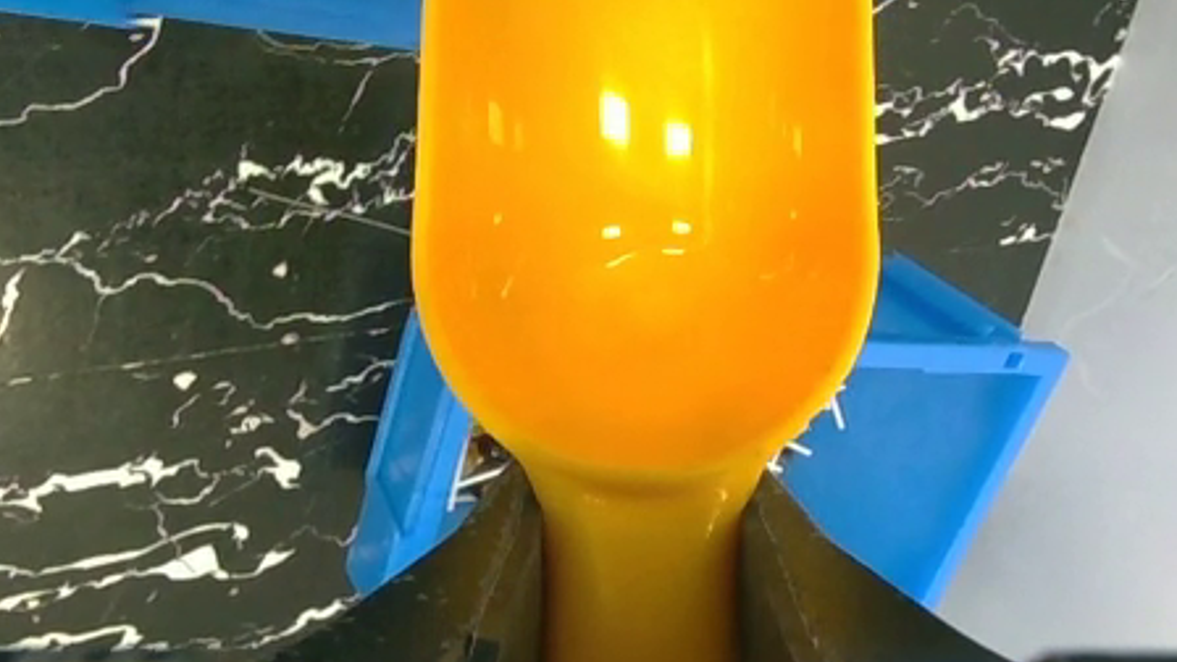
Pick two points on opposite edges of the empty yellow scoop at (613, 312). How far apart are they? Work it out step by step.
Physical size: about 5.3 cm
Endpoints: (416, 312), (870, 312)
Apparent size = 870 - 416 = 454 px
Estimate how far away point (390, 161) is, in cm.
34.0
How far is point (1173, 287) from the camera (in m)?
0.52
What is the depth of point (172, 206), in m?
0.31
